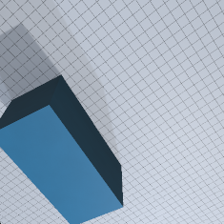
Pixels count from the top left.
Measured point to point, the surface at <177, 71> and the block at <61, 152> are 12.7cm apart.
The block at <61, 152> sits 23.6cm from the camera.
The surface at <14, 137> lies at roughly 22.9cm from the camera.
